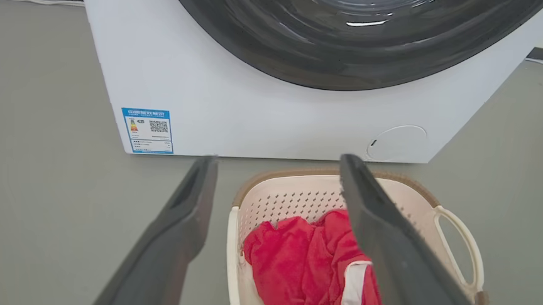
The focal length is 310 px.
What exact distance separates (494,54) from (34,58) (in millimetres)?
887

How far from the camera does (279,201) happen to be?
47.8 centimetres

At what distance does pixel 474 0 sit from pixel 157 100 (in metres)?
0.444

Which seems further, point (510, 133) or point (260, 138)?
point (510, 133)

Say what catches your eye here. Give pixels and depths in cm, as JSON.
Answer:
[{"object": "basket", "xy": [285, 197], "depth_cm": 47.3}]

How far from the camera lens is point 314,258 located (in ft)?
1.510

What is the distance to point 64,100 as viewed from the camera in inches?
24.22

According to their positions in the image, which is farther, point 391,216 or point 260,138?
point 260,138

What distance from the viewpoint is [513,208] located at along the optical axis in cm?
62.2

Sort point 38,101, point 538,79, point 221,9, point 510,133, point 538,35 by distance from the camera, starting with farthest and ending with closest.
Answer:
point 538,79
point 510,133
point 38,101
point 538,35
point 221,9

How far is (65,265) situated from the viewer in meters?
0.453

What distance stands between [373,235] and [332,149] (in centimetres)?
50.9

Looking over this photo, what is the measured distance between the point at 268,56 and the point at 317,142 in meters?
0.223

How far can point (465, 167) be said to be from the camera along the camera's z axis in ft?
2.192

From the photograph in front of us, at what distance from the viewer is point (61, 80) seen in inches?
25.28

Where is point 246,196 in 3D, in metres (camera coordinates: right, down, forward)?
(-0.033, 0.056, 0.415)

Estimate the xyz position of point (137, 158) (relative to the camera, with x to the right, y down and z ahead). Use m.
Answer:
(-0.241, 0.010, 0.567)

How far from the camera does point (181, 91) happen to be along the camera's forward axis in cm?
44.4
